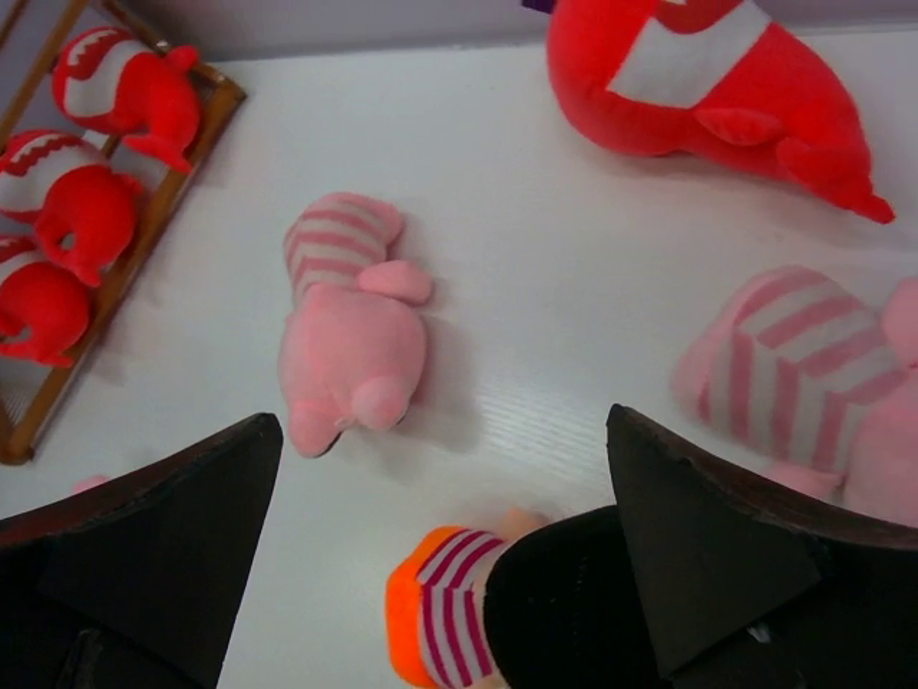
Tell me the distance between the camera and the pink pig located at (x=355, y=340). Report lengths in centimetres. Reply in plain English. It's about 35.8 cm away.
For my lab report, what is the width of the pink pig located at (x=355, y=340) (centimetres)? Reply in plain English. Roughly 9.2 cm.
